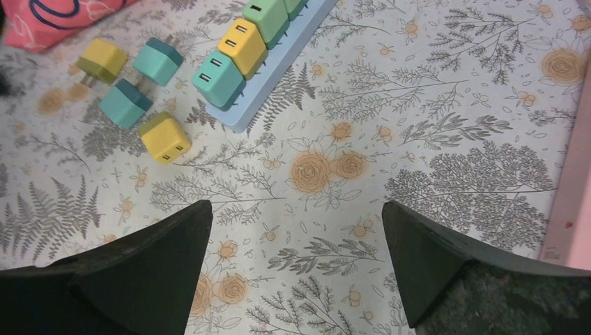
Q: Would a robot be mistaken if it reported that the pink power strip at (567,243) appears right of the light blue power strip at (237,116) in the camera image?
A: no
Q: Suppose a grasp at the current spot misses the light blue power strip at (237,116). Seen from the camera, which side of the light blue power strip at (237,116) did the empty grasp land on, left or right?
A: right
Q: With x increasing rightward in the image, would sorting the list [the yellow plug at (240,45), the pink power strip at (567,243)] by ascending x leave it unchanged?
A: yes
